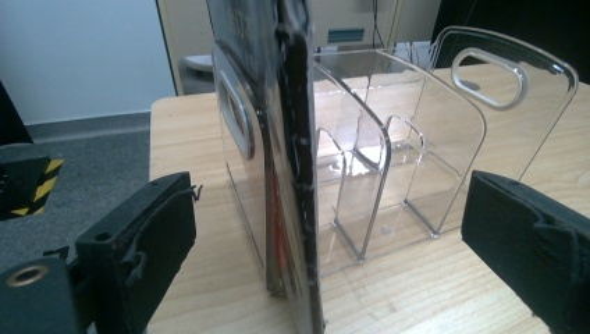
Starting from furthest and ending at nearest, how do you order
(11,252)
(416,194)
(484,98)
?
(11,252) → (416,194) → (484,98)

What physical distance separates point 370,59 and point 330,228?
0.173 m

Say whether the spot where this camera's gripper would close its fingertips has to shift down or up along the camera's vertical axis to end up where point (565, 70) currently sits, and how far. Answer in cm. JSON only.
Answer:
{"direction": "up", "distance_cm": 7.9}

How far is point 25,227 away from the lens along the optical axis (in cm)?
103.0

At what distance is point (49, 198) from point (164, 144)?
43.48 inches

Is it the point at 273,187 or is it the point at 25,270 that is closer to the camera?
the point at 25,270

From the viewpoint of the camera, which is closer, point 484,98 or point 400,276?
point 400,276

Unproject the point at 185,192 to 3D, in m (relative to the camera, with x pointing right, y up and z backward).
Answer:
(-0.031, -0.007, -0.085)

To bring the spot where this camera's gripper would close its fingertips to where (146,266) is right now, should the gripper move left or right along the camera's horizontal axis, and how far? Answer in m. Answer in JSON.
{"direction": "left", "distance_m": 0.043}

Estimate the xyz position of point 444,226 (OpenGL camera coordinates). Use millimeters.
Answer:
(141, -56, -285)

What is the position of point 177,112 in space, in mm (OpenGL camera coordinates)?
(-172, 80, -438)

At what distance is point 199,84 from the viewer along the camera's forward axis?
75.93 inches

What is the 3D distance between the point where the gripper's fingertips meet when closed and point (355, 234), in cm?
14.5

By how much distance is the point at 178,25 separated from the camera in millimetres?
1360

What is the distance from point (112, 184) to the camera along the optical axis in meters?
1.215

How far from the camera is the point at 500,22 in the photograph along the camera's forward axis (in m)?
1.453

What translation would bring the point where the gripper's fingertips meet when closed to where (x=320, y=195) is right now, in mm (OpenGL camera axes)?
(16, -22, -198)

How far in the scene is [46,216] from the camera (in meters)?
1.074

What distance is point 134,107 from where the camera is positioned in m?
1.497

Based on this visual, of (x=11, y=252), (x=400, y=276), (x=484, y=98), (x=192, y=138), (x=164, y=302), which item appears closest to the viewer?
(x=164, y=302)

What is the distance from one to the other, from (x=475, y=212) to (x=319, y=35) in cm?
165.8

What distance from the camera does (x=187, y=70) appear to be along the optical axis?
2.082m

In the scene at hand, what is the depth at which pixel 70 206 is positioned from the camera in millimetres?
1114

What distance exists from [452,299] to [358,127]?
5.94 inches

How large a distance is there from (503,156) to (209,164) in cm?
29.8

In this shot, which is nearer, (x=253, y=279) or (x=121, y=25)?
(x=253, y=279)
